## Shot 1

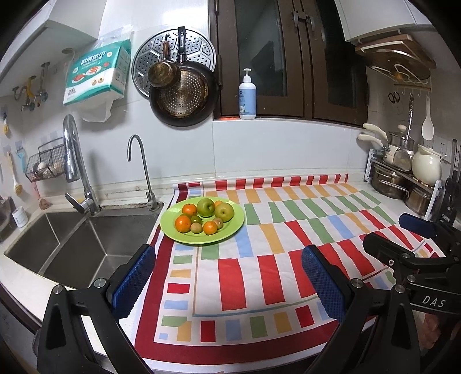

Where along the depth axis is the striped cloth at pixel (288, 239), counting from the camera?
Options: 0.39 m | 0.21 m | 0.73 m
0.39 m
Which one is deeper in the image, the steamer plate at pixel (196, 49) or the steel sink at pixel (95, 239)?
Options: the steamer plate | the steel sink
the steel sink
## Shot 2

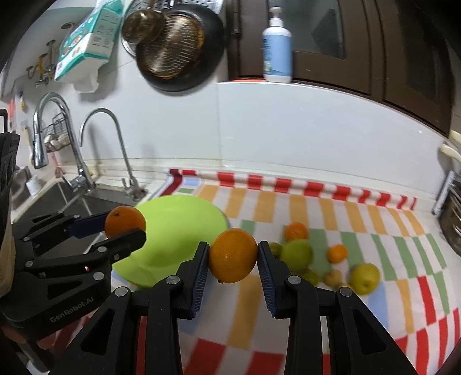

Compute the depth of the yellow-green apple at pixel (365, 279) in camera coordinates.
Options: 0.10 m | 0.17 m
0.17 m
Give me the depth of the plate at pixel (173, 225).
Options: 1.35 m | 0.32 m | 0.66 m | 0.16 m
0.32 m
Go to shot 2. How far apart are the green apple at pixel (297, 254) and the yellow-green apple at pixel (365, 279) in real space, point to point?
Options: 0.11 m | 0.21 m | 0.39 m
0.11 m
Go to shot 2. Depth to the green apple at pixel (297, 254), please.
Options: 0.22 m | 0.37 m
0.22 m
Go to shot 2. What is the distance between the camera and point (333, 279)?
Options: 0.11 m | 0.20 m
0.20 m
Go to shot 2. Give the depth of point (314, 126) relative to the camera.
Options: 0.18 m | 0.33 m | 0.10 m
0.33 m
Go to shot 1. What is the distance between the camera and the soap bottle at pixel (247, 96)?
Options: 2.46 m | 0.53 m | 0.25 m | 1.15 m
0.53 m
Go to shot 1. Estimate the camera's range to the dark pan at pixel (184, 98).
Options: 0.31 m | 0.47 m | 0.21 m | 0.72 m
0.47 m
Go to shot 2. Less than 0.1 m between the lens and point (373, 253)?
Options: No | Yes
No
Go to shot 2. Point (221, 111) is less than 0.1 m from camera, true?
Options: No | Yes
No
